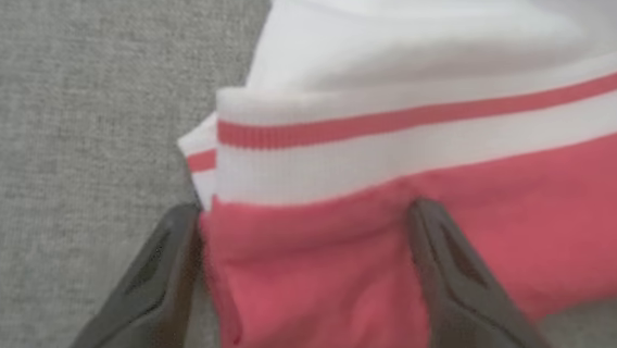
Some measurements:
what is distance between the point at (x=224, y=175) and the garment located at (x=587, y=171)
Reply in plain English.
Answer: Measured point to point, the point at (x=224, y=175) and the garment located at (x=587, y=171) are 0.073 m apart.
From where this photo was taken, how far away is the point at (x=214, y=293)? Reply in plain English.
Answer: The camera is separated from the point at (x=214, y=293) by 0.093 m.
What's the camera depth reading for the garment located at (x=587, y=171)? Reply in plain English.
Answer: Seen from the camera, the garment located at (x=587, y=171) lies at a depth of 0.108 m.
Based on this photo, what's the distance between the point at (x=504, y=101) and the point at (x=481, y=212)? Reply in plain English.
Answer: The straight-line distance between the point at (x=504, y=101) and the point at (x=481, y=212) is 0.024 m.
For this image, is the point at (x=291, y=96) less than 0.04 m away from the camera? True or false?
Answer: false
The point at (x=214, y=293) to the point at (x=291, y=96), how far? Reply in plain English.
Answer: Straight-line distance, the point at (x=214, y=293) to the point at (x=291, y=96): 0.037 m.
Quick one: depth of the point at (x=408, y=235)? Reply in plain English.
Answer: The z-distance from the camera to the point at (x=408, y=235) is 0.102 m.
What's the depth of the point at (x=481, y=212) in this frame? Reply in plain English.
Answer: The distance from the camera to the point at (x=481, y=212) is 0.105 m.
